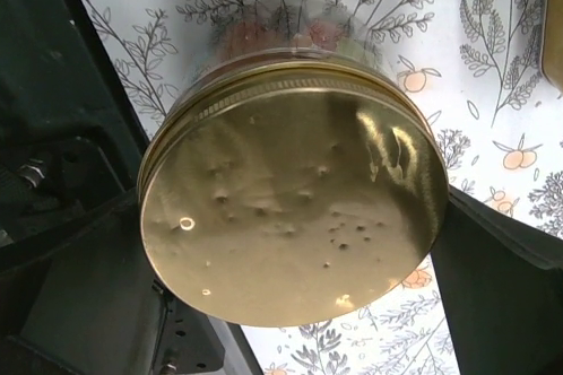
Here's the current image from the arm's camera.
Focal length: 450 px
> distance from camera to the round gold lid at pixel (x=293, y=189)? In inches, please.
4.4 in
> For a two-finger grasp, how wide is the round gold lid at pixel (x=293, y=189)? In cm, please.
7.8 cm
